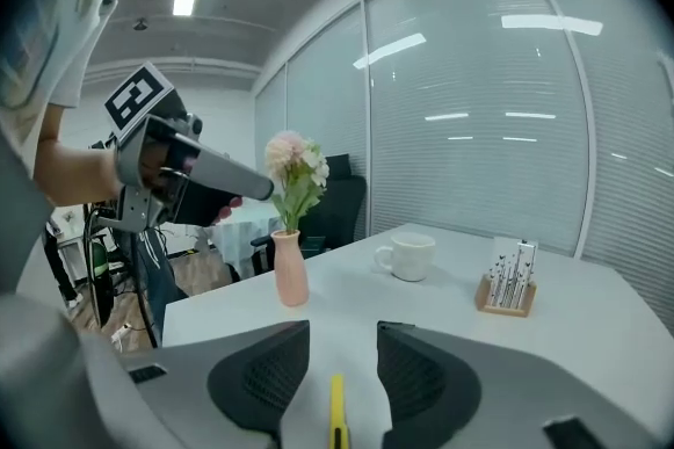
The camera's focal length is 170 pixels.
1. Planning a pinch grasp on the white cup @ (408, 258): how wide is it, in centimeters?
My estimate is 11.9 cm.
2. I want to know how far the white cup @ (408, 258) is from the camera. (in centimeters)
Close to 35.2 cm.
